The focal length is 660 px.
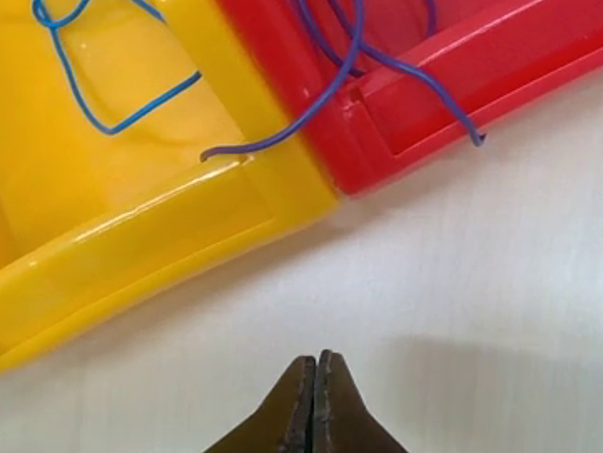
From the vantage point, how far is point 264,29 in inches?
5.42

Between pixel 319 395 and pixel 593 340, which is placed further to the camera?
pixel 593 340

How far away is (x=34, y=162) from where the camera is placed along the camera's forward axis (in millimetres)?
226

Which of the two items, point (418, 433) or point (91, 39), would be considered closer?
point (418, 433)

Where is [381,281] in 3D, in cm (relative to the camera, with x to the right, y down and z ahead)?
(2.4, 1.6, 19.4)

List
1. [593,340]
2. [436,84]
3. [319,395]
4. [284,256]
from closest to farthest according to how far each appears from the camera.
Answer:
1. [319,395]
2. [436,84]
3. [593,340]
4. [284,256]

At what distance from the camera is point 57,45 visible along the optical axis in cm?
22.4

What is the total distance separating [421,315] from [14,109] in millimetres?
151

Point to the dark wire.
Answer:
(306, 114)

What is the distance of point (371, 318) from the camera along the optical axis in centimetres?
19.4

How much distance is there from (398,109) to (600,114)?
0.215 feet

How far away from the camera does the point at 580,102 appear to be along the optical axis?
0.182 meters

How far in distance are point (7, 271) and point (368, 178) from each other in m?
0.096

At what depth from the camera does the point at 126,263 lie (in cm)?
17.5

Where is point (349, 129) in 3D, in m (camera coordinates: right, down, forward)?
(0.011, -0.022, 0.153)

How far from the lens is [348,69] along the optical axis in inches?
5.73

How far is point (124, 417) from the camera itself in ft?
0.705

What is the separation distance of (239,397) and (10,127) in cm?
11.8
